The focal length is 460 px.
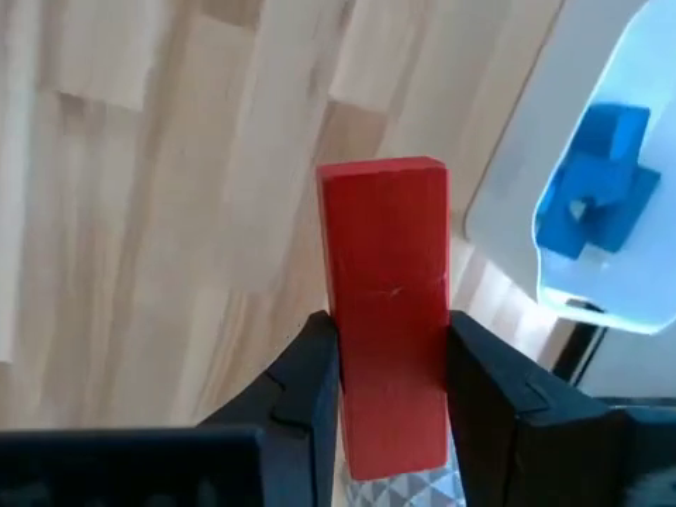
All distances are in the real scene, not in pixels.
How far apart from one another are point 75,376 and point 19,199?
10.6 cm

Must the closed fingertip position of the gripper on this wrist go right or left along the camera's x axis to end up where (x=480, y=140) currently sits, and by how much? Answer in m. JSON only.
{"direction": "right", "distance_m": 0.080}

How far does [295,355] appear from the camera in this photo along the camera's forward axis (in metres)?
0.08

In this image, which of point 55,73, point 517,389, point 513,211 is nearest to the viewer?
point 517,389

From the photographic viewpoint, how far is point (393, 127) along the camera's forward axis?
26.6cm

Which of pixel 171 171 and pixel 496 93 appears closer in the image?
pixel 171 171

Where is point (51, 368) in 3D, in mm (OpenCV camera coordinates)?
(-159, 64, 253)

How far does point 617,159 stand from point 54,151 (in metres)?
0.32

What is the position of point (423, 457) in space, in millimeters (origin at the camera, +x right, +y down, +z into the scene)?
(20, 48, 107)

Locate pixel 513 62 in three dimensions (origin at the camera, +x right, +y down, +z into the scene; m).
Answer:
(0.107, -0.116, 0.275)

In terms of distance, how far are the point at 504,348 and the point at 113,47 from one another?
20.8cm

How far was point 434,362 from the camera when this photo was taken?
0.09 meters

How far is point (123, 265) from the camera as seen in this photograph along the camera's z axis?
24.4 cm

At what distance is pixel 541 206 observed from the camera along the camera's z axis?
0.30m

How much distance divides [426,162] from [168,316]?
0.21 metres

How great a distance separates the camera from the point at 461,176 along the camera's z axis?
29.6cm

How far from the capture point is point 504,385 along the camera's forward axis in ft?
0.23

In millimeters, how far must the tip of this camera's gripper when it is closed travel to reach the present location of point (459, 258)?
227

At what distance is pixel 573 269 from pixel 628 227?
4.7 cm

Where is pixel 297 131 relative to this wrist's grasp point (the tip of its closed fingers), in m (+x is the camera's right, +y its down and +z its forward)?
(-0.033, -0.085, 0.139)

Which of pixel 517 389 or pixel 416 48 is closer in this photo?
pixel 517 389

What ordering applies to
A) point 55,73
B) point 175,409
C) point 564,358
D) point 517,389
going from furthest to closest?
point 564,358, point 175,409, point 55,73, point 517,389

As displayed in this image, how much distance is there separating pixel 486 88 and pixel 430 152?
0.168ft

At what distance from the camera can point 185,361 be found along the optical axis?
280 millimetres

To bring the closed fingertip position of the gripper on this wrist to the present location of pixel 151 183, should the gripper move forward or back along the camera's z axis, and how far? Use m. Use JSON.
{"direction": "forward", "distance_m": 0.123}

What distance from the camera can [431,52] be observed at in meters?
0.26
